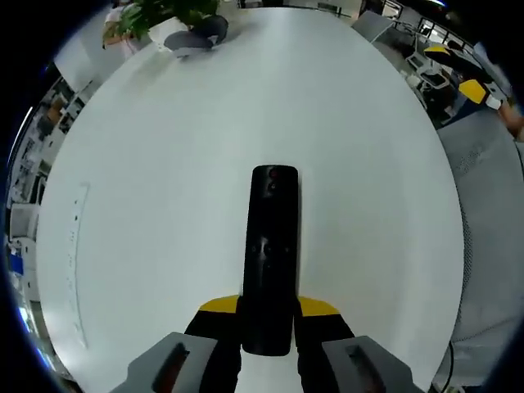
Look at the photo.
Does the long black remote control measure less than 5.3cm from side to side?
=> Yes
Let me know the depth of the long black remote control.
=> Approx. 10.7cm
